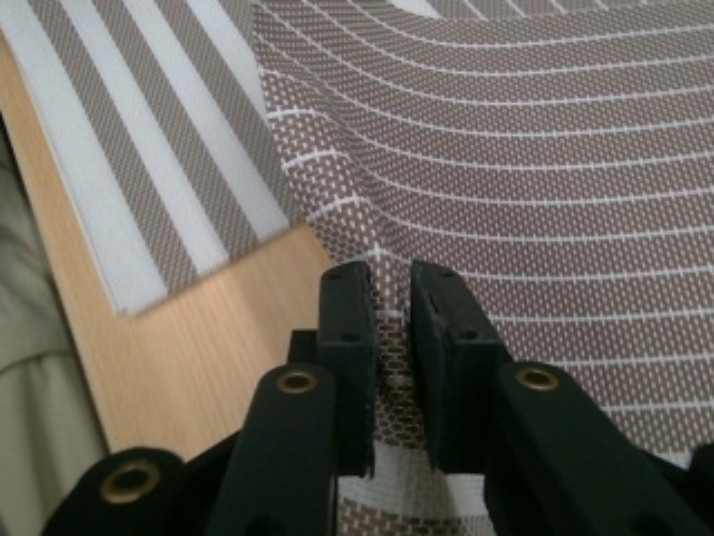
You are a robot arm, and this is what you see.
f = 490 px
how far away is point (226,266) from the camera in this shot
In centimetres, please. 16.2 centimetres.
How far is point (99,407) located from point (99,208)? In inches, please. ~2.7 inches
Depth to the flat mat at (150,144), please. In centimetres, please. Roughly 17.8 centimetres.
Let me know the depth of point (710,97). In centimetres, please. 16.5 centimetres from the camera.
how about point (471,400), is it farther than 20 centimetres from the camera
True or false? false
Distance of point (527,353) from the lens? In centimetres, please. It's about 12.3 centimetres away.
